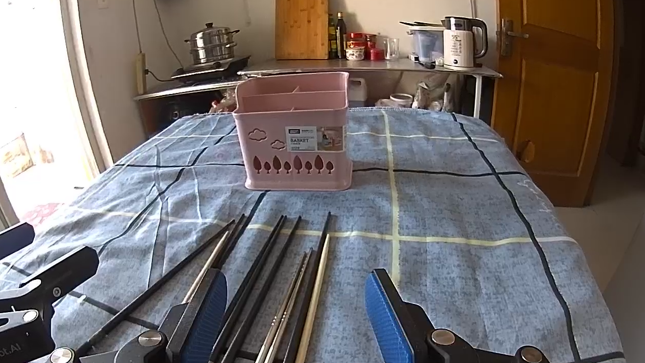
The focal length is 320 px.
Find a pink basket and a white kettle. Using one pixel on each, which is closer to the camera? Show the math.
Pink basket: at (291, 120), depth ≈ 38.0 cm
White kettle: at (462, 50), depth ≈ 109.4 cm
Depths: 38.0 < 109.4
Answer: pink basket
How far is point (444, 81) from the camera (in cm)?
143.8
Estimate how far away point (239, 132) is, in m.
0.41
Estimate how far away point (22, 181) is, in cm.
265.2
